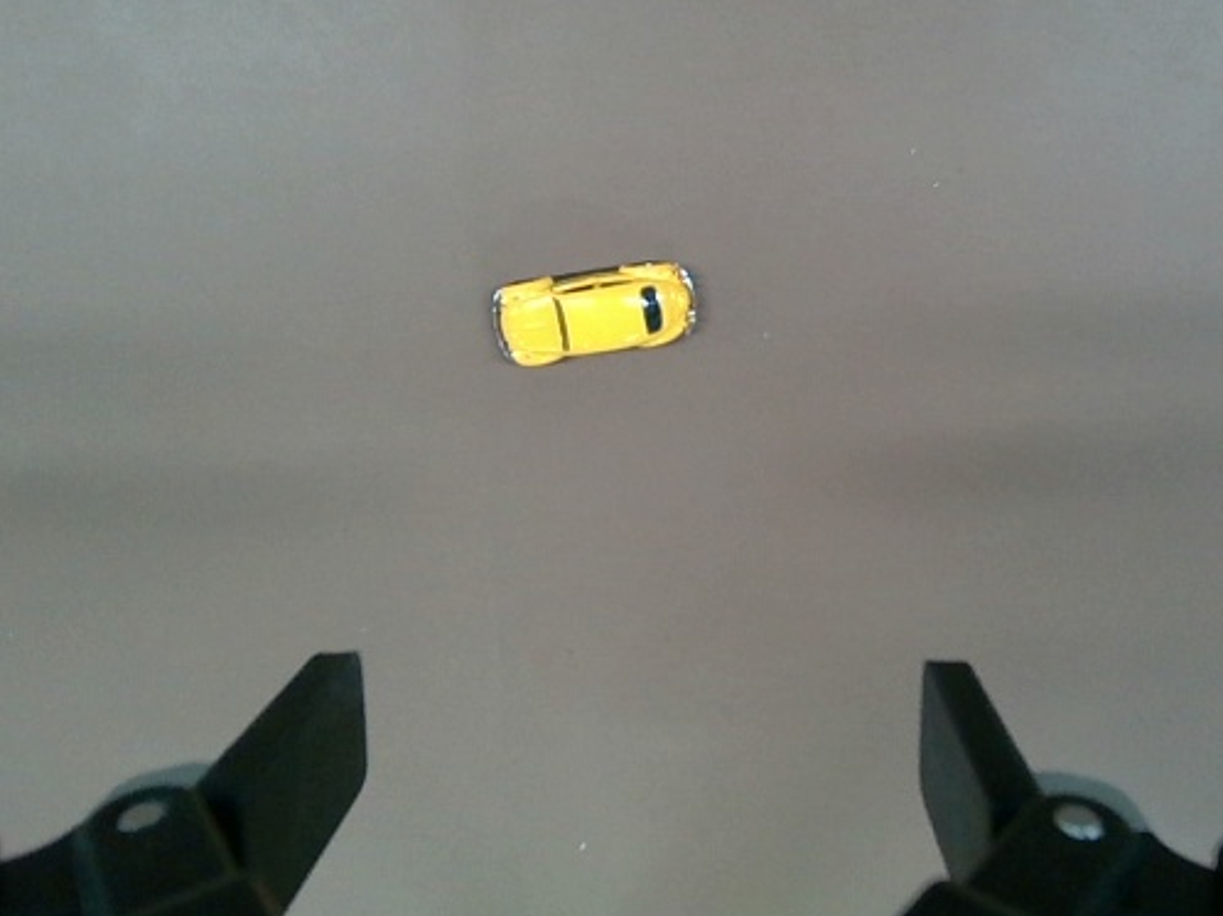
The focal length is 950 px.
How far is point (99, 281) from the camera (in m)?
0.534
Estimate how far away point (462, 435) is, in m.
0.558
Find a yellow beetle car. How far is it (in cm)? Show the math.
Position in the image: (556, 318)
Opposite edges: (497, 328), (694, 296)
Apparent size = √((694 − 497)² + (328 − 296)²) = 200 px
Physical size ≈ 10.9 cm
Depth = focal length × physical size / apparent size = 950 × 10.9 / 200 = 51.8 cm
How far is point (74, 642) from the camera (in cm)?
58.2
